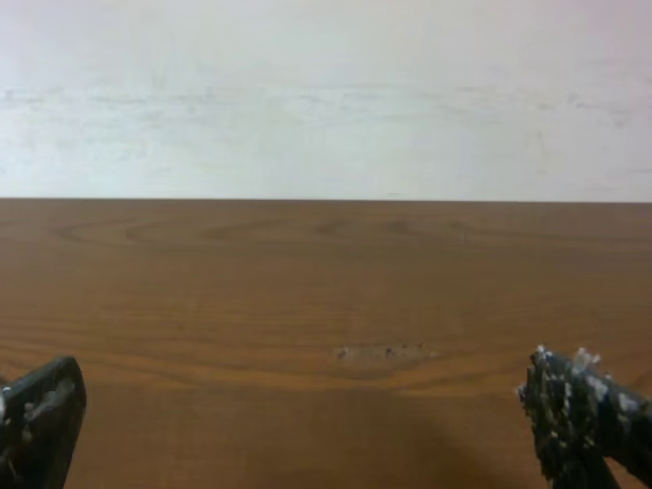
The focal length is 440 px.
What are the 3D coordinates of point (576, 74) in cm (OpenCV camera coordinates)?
(29.6, -20.2, 53.9)

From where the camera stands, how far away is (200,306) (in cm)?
40.2

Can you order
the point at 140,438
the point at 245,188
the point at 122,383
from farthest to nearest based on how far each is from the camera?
the point at 245,188
the point at 122,383
the point at 140,438

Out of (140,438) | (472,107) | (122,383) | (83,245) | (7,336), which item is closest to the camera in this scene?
(140,438)

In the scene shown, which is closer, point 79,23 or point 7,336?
point 7,336

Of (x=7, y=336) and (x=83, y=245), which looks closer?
(x=7, y=336)

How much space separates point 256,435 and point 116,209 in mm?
416

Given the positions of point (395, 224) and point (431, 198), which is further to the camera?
point (431, 198)

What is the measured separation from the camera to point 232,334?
36.9 centimetres

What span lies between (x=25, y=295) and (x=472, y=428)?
41.7 centimetres

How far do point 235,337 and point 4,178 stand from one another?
47.9 cm

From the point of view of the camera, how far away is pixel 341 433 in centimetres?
28.8

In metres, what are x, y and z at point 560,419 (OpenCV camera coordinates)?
(0.044, 0.033, 0.086)

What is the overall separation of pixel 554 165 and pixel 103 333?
1.862 ft

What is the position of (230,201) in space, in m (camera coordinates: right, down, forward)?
(-0.133, -0.059, 0.603)

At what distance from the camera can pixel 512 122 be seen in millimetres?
564

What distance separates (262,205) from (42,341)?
31.4 cm

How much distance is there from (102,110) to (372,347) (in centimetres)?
45.9

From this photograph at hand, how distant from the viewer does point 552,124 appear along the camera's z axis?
1.859ft

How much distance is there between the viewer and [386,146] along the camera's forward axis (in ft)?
1.887

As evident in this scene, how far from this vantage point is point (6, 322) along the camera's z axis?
37.8cm

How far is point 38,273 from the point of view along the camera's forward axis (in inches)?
17.62

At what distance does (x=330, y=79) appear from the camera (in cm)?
53.7
